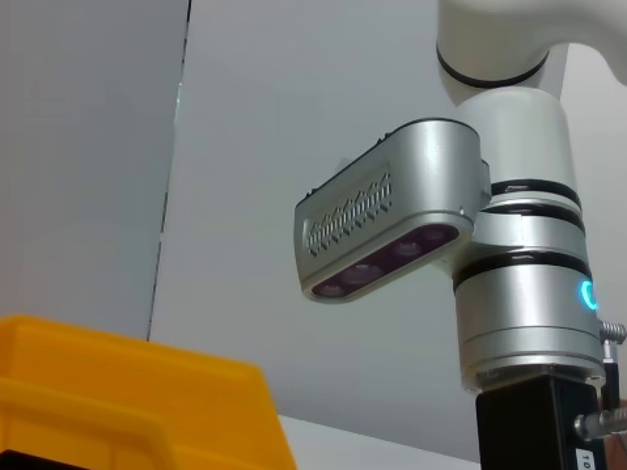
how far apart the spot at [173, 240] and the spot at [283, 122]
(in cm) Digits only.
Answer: 18.0
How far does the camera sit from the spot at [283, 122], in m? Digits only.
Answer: 0.872
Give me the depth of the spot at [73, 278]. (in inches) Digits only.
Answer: 28.2
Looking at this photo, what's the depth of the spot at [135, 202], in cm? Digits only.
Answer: 81.0
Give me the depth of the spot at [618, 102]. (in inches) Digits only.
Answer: 88.7
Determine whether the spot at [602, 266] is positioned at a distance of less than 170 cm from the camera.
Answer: No.
